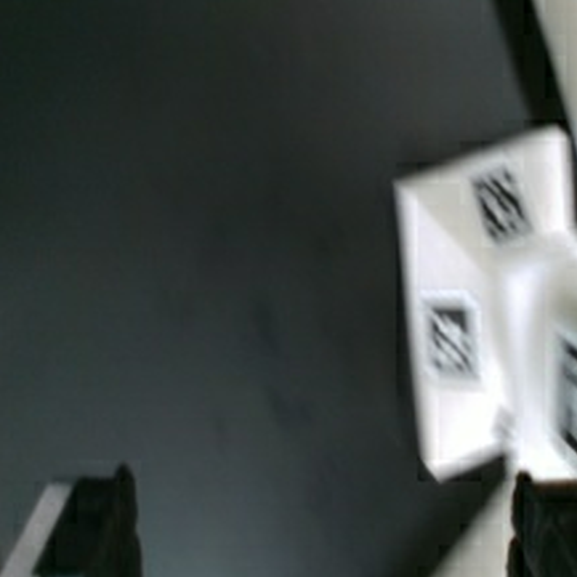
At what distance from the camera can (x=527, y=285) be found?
15.9cm

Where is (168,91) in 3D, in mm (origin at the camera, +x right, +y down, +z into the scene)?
(-56, -52, 199)

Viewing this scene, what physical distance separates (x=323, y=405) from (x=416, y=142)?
0.298ft

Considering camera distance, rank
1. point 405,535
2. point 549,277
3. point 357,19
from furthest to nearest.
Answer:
point 405,535 → point 357,19 → point 549,277

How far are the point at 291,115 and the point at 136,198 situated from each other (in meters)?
0.078

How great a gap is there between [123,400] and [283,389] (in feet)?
0.263

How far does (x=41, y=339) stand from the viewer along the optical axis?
20.5 cm

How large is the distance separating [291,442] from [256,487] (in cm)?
2.3

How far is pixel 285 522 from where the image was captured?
22.8 centimetres

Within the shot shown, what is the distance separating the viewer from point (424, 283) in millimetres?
212

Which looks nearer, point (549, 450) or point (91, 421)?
point (549, 450)

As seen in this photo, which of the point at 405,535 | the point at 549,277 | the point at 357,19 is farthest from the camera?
the point at 405,535

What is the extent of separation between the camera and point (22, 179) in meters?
0.196

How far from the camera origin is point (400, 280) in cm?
22.0

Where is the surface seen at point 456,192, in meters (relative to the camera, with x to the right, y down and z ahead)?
(0.083, -0.027, 0.207)

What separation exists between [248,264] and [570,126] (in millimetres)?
175

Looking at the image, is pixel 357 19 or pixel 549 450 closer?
pixel 549 450

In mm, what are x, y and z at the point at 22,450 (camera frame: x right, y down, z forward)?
(-131, 45, 209)

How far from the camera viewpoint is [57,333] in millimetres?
205

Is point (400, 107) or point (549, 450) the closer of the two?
point (549, 450)

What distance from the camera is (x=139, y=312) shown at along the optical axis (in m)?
0.208

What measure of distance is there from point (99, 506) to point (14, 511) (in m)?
0.175

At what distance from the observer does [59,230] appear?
20.0 centimetres
